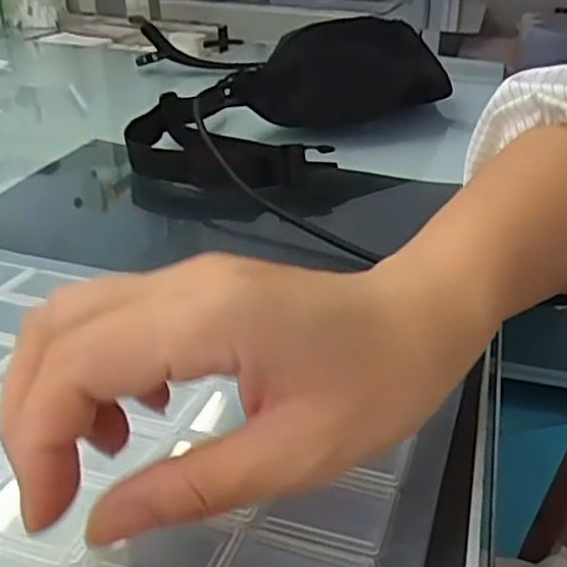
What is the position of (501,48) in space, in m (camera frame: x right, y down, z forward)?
(0.561, -0.604, 1.702)

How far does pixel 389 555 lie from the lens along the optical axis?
20.3cm

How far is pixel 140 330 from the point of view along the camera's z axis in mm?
171

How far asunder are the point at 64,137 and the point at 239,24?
363mm

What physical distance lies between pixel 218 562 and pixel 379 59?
53.4 centimetres

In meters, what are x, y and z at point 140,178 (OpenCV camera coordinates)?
(-0.102, -0.075, 0.502)

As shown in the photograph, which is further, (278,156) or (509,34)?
(509,34)

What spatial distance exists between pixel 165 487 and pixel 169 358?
3.7 centimetres

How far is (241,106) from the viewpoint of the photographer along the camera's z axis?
588mm

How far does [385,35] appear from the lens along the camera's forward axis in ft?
2.162

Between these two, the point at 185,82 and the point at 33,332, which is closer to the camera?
the point at 33,332

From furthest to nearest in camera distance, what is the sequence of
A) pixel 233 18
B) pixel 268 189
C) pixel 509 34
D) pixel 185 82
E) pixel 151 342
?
pixel 509 34
pixel 233 18
pixel 185 82
pixel 268 189
pixel 151 342

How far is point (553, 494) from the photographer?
2.396 feet

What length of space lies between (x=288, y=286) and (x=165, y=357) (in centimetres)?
3.7

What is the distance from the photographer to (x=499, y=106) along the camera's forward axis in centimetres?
32.9

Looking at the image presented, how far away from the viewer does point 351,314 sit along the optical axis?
0.184 m

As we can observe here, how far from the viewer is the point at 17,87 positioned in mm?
1128

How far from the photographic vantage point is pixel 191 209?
496mm

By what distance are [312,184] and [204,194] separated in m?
0.077

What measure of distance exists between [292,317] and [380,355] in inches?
1.15

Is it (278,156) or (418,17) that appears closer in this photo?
(278,156)

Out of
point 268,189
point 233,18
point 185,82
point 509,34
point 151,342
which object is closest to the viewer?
point 151,342

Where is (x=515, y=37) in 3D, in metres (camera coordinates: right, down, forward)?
(0.599, -0.635, 1.704)
